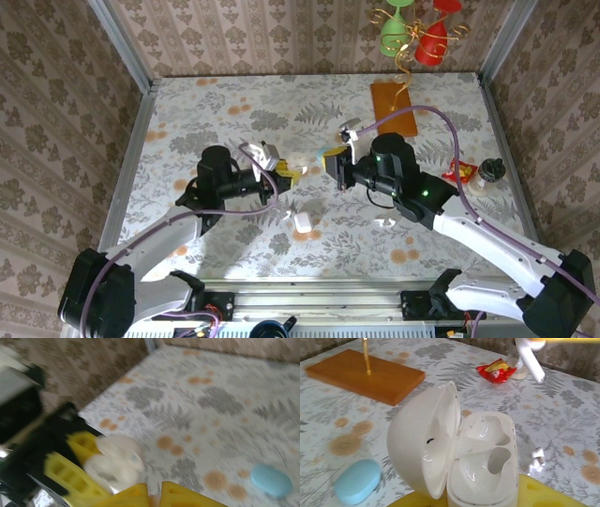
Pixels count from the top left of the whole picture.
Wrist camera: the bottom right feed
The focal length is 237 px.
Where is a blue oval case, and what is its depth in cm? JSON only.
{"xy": [357, 480], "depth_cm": 29.4}
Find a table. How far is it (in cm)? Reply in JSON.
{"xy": [576, 411], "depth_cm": 52.8}
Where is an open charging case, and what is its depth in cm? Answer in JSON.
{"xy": [468, 465], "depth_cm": 7.0}
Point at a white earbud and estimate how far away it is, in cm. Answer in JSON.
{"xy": [529, 358], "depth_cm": 11.6}
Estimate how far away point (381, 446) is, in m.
0.374
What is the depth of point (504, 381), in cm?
58.4
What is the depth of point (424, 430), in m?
0.062
